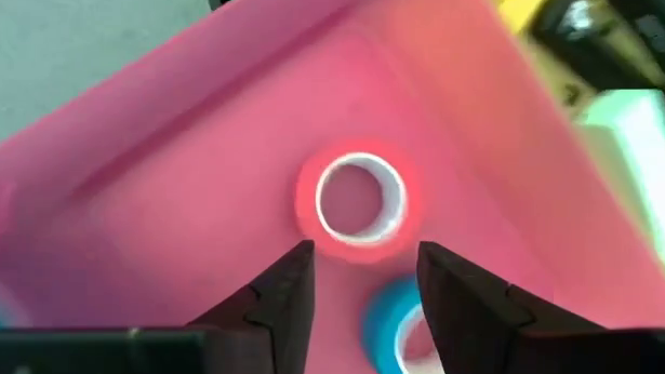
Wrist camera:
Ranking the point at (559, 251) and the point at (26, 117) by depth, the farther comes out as the point at (559, 251).
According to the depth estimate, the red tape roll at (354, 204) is 0.182 meters from the camera.
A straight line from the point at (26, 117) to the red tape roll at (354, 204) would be 0.155 meters long.
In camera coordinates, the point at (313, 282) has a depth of 0.097 meters.
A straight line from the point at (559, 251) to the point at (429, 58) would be 0.126 meters long.
